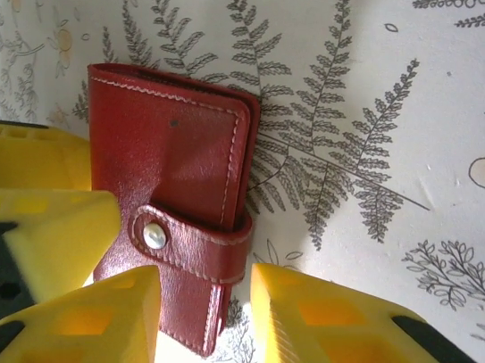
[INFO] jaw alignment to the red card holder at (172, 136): left: 10 mm / up: 27 mm
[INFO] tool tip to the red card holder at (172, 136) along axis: 35 mm
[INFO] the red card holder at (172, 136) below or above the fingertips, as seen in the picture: above
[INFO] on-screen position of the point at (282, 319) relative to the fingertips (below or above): below
